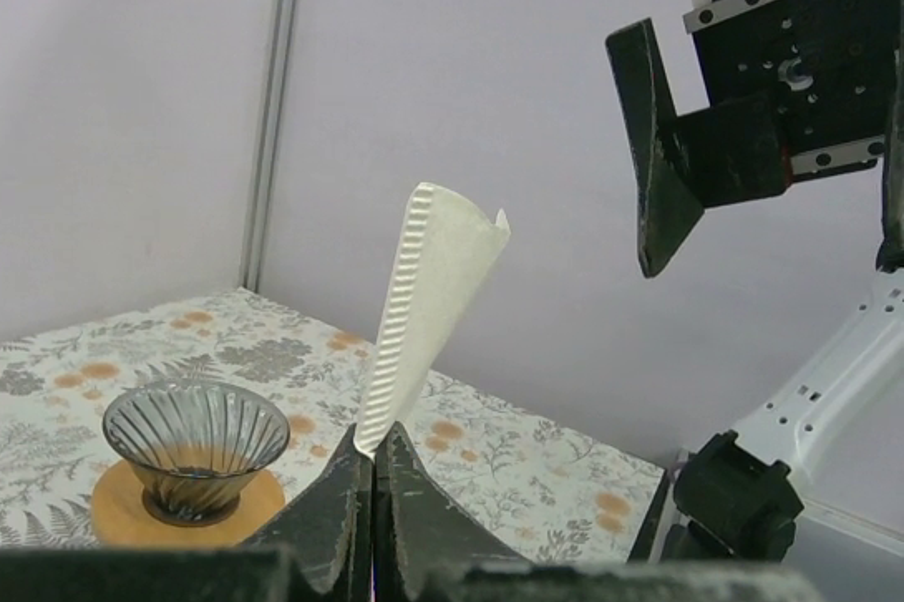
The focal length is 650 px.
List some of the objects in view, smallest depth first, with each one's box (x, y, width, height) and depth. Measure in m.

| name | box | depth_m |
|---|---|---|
| round wooden coaster | [91, 461, 194, 86] | 0.383 |
| clear glass bowl | [103, 380, 187, 146] | 0.436 |

